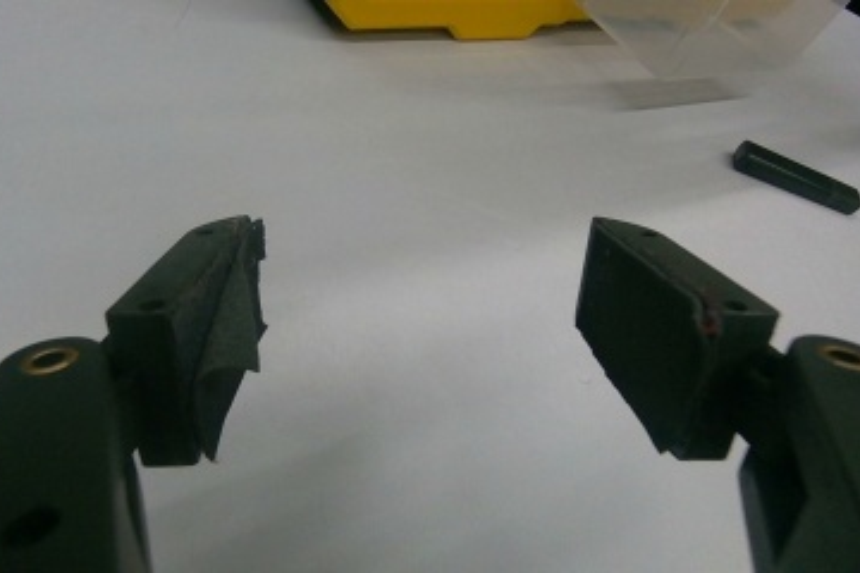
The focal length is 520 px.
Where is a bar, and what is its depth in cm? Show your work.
Pixel: (796, 177)
Edges: (734, 151), (858, 206)
Size in pixels = sqrt((858 - 734)^2 + (206 - 151)^2) = 136 px
Real size: about 6.6 cm
Distance = focal length * real size / size in pixels = 520 * 6.6 / 136 = 25.2 cm
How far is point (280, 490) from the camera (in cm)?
12.0
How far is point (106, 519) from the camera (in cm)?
4.8
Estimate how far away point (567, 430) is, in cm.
14.7
